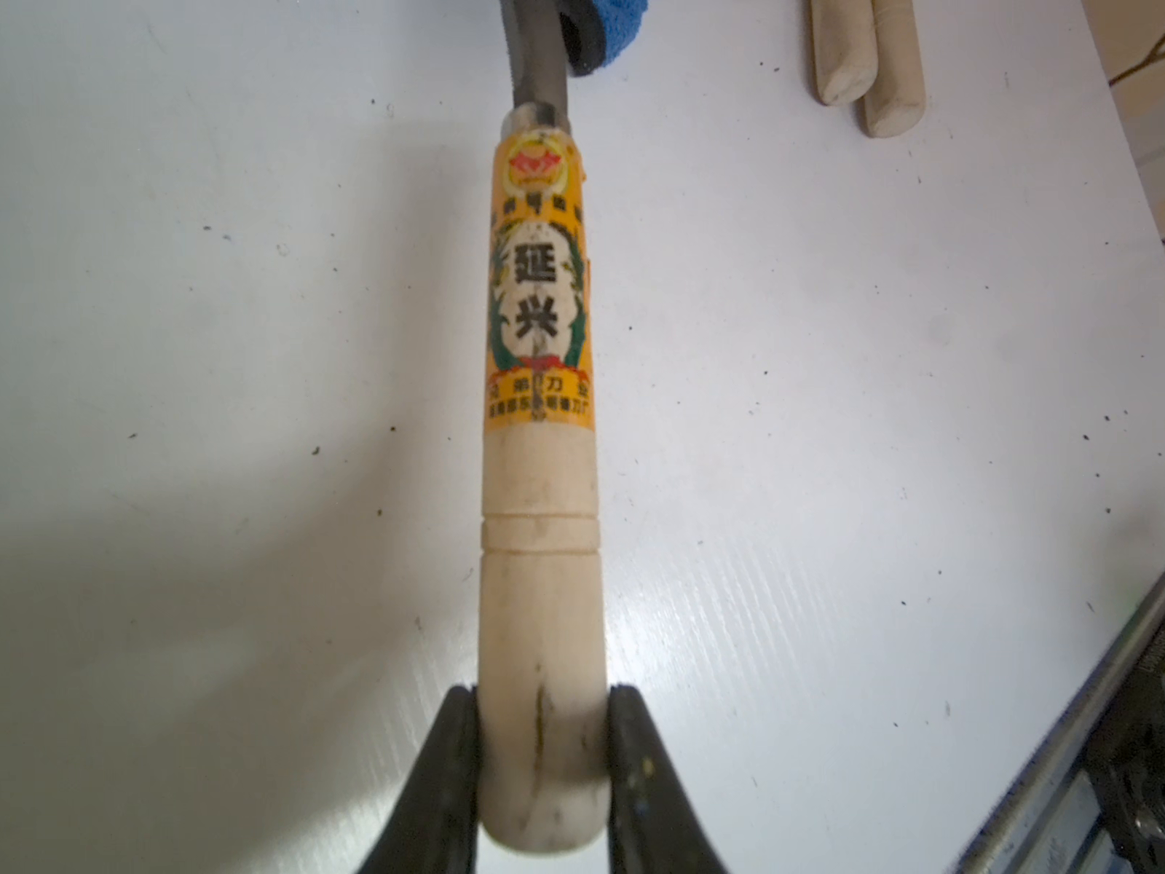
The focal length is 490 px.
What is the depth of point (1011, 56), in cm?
32.3
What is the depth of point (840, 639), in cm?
19.0
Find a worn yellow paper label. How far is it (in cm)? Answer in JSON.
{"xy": [539, 268], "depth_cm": 8.8}
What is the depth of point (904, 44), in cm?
22.6
